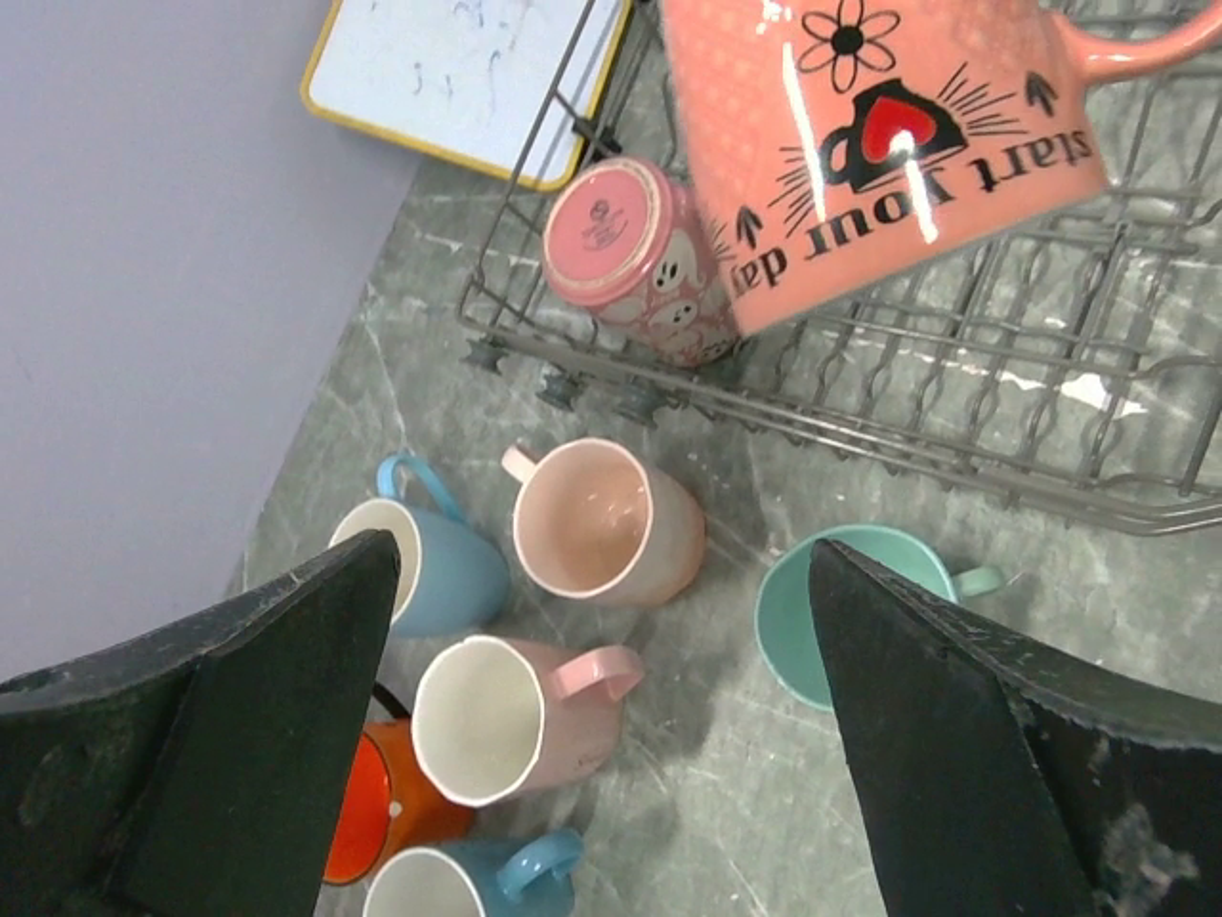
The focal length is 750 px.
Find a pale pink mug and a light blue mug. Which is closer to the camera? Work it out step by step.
Pale pink mug: at (516, 717), depth ≈ 45.4 cm
Light blue mug: at (506, 879), depth ≈ 37.5 cm
Comparison: 37.5 < 45.4
Closer to the camera: light blue mug
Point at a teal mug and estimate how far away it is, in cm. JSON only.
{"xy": [787, 639], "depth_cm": 38.2}
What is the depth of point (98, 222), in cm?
51.0
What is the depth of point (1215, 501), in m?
0.323
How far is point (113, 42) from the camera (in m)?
0.485
